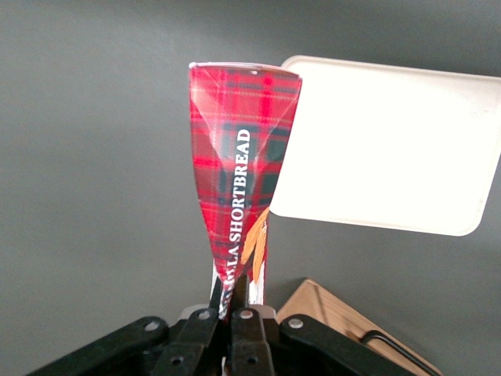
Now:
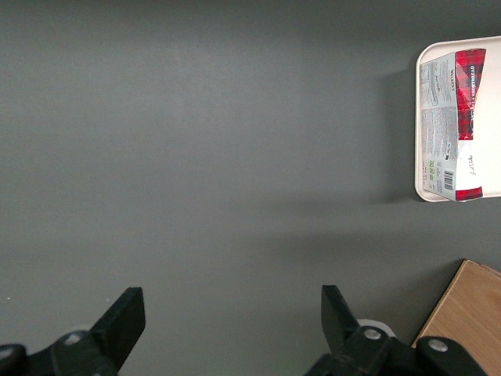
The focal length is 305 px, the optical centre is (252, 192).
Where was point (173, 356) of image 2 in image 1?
[14, 318]
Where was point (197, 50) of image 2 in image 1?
[65, 15]
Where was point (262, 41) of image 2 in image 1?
[131, 20]
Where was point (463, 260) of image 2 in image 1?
[305, 278]
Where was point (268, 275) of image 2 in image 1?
[114, 255]
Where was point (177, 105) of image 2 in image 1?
[40, 67]
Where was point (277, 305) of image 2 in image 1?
[121, 287]
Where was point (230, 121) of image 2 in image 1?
[92, 95]
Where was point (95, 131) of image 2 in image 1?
out of view
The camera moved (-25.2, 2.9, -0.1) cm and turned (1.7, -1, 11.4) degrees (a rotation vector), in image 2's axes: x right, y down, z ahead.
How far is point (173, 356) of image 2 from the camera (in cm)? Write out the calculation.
Same point in image 1: (14, 318)
Lens distortion: small
Corrected for the turn = (14, 318) rotated by (-1.7, 1, -11.4) degrees = (49, 371)
Parallax in x = 49 − 173 = -124 px
Pixels from centre = 49 − 252 = -203 px
Depth = (focal length × move right − pixels from centre × move ahead) ÷ parallax = (305 × (-25.2) − (-203) × (-0.1)) ÷ (-124) = (-7686 − 20.3) ÷ (-124) = -7706.3 ÷ (-124) = 62.1 cm
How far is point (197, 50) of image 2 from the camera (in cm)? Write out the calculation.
Same point in image 1: (65, 15)
Lens distortion: small
Corrected for the turn = (65, 15) rotated by (-1.7, 1, -11.4) degrees = (45, 67)
Parallax in x = 45 − 197 = -152 px
Pixels from centre = 45 − 252 = -207 px
Depth = (focal length × move right − pixels from centre × move ahead) ÷ parallax = (305 × (-25.2) − (-207) × (-0.1)) ÷ (-152) = (-7686 − 20.7) ÷ (-152) = -7706.7 ÷ (-152) = 50.7 cm
